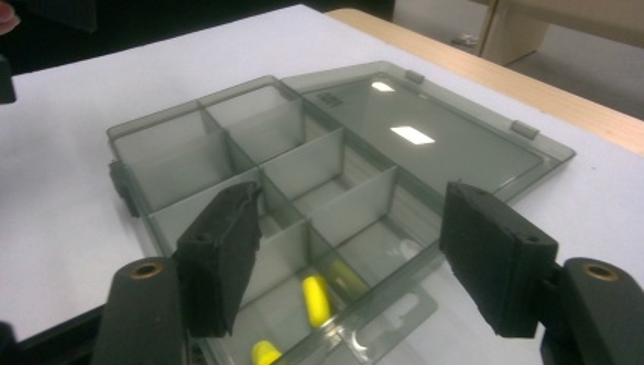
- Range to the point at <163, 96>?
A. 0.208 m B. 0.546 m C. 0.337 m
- C
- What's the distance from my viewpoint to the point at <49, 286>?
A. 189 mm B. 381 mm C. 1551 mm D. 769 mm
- A
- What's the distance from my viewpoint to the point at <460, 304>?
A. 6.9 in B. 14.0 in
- A
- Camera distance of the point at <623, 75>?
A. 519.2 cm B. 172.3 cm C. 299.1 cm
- B
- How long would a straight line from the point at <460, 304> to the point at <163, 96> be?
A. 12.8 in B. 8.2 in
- A
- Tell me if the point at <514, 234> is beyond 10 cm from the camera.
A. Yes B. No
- B
